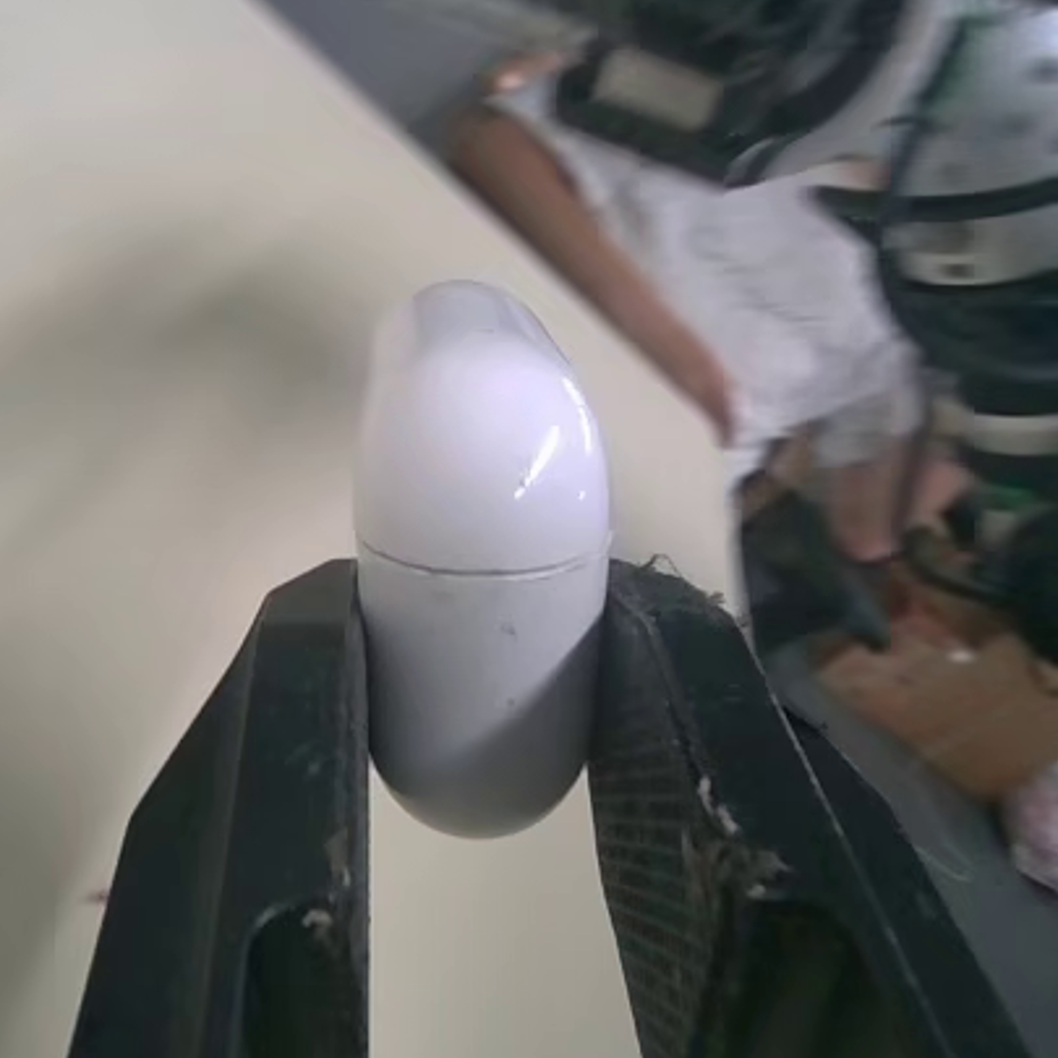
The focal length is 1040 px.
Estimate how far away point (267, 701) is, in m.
0.069
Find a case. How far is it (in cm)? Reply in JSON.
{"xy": [481, 552], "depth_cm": 7.5}
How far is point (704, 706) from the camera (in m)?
0.068
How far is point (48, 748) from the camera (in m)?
0.175
